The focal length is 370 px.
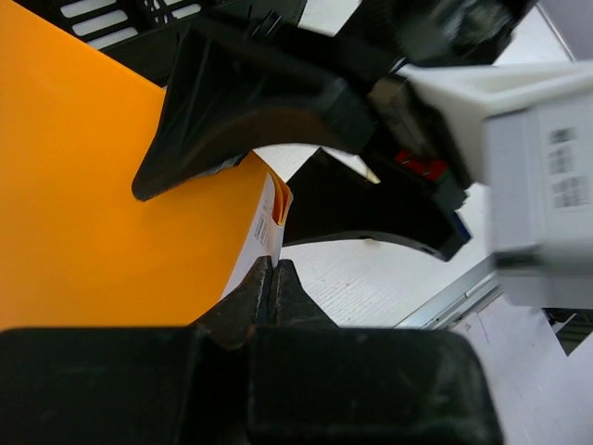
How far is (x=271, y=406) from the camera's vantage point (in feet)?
0.099

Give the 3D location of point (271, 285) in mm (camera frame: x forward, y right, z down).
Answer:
(114, -6, 18)

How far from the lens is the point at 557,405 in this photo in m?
0.451

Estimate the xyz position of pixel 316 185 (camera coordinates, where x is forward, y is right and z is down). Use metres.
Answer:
(0.209, 0.015, -0.023)

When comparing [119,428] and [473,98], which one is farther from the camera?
[473,98]

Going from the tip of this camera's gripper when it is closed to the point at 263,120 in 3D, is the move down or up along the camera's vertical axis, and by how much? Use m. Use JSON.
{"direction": "up", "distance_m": 0.048}

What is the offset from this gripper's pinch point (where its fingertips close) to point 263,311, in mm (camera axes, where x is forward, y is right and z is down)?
(-58, -1, 5)

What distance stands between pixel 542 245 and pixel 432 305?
0.389m

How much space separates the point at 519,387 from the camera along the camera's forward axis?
44.2 cm

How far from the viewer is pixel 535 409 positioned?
44.2 cm

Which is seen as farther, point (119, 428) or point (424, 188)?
point (424, 188)

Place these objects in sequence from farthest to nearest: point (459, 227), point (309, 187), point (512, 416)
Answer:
point (512, 416) → point (309, 187) → point (459, 227)

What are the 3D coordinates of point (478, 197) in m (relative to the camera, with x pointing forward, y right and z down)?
(0.482, 0.252, -0.037)

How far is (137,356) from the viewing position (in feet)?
0.107

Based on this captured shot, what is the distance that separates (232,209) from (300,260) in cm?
24.9

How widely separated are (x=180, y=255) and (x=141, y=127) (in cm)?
6.2

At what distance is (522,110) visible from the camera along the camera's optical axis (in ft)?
0.283

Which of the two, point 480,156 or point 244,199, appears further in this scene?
point 244,199

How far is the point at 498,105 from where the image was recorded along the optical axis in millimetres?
88

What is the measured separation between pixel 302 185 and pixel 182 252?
84 mm

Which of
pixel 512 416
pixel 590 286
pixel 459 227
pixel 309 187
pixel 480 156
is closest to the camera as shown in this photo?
pixel 590 286

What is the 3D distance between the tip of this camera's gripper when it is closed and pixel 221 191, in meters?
0.042

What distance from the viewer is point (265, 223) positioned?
139 mm

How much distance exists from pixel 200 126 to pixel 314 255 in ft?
0.930

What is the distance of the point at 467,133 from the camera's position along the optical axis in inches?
4.14

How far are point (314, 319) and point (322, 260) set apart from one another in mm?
328

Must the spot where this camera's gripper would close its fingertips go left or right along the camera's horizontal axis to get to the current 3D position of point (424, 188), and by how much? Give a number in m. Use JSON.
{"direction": "right", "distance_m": 0.054}
